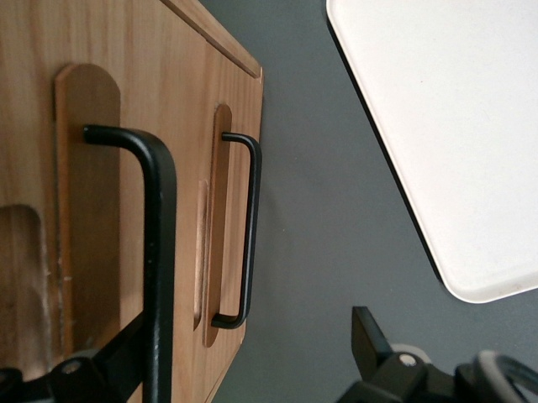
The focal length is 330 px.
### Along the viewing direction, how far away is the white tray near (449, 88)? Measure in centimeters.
33.5 cm

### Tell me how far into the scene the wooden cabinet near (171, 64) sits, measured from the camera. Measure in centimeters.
18.3 cm

